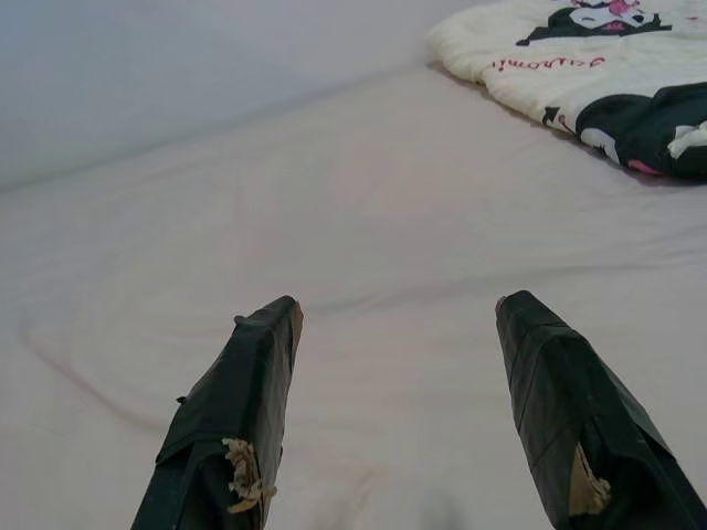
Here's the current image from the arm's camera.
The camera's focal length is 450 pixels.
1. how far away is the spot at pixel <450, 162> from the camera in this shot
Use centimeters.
approximately 55 centimeters
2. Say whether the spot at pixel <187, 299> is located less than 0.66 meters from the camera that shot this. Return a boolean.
true
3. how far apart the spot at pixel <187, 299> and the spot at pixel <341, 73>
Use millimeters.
approximately 595 millimeters
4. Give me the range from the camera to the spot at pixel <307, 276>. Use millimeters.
approximately 435 millimeters
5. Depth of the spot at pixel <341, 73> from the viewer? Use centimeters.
approximately 87 centimeters
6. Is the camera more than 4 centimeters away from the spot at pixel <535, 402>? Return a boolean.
true
